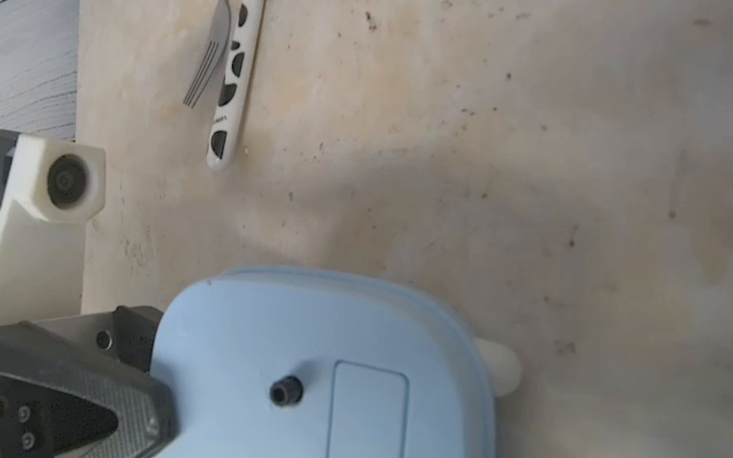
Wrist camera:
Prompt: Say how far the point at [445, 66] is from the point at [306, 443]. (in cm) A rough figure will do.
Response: roughly 10 centimeters

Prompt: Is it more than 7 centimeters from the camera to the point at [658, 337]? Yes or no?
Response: yes

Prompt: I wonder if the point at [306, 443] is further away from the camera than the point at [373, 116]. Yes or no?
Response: no

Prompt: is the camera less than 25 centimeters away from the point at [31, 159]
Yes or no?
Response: yes

